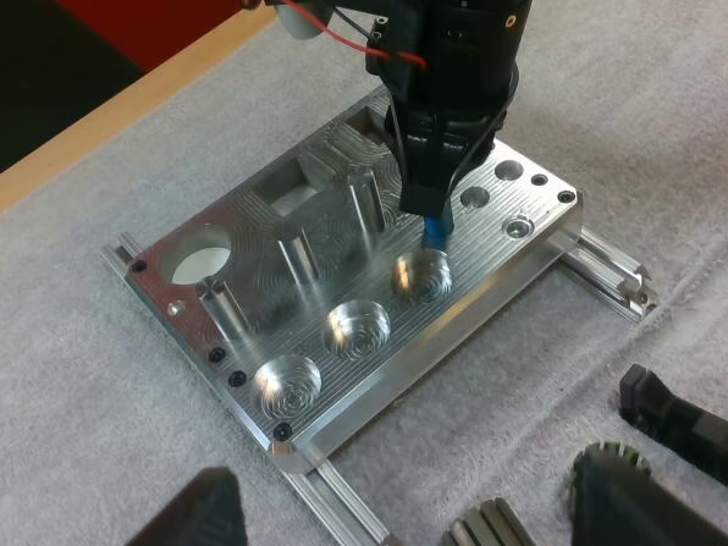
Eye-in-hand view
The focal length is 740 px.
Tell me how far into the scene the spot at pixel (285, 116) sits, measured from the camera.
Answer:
Looks like 61.1 cm.
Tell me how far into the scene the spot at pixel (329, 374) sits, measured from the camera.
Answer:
Looks like 40.2 cm.
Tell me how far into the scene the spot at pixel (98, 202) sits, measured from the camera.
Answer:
Looks like 58.8 cm.
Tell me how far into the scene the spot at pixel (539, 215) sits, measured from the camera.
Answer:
Looks like 44.0 cm.
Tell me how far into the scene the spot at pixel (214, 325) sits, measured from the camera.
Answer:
Looks like 43.1 cm.
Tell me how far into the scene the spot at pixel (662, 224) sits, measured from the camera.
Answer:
Looks like 48.7 cm.
